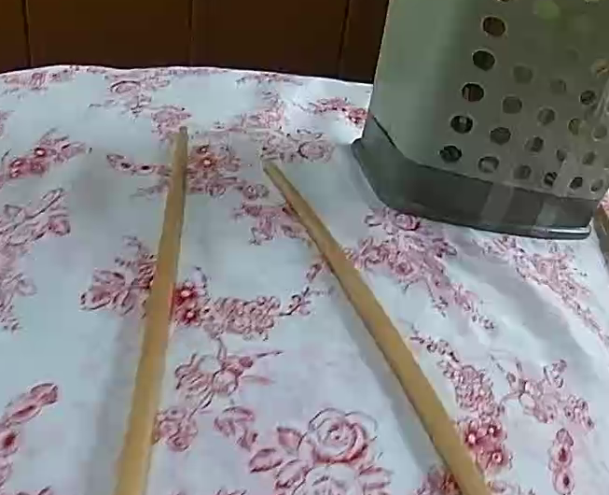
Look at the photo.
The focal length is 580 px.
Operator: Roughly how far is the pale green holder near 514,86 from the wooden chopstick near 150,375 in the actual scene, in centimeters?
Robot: 17.5 cm
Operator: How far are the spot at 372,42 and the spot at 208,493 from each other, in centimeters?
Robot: 145.2 cm
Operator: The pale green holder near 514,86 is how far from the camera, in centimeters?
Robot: 21.4 cm
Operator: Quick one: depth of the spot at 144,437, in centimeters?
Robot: 13.2 cm
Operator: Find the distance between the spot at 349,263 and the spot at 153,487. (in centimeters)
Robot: 10.6 cm
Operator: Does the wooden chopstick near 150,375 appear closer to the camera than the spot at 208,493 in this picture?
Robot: no
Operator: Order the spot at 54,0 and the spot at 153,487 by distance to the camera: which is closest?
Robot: the spot at 153,487
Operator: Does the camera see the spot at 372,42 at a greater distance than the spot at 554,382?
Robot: yes
